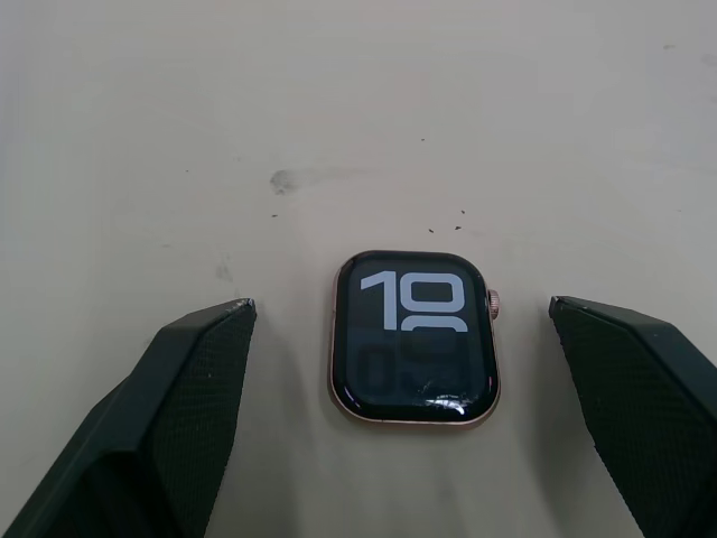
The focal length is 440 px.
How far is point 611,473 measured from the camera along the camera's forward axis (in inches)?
3.17

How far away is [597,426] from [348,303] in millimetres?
56

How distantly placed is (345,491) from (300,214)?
0.07 m

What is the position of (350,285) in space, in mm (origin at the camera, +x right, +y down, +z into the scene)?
(-2, 4, 102)

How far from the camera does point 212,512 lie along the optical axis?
0.08 m

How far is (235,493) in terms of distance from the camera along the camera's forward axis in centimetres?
8.6

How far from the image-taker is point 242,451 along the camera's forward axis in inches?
3.55

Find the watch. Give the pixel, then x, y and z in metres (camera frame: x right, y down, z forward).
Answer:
[415,335], at (0.012, 0.015, 0.096)

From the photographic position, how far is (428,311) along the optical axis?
0.10 metres

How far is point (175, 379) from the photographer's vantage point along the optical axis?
63mm

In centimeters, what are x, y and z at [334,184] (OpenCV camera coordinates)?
(-0.7, -2.4, 12.9)

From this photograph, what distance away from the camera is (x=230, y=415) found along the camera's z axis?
0.285 ft

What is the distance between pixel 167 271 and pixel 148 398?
5.7 centimetres

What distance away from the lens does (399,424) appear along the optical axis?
0.302ft

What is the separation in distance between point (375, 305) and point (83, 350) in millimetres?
68

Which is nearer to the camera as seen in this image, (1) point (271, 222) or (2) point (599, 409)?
(2) point (599, 409)

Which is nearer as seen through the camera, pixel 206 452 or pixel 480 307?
pixel 206 452
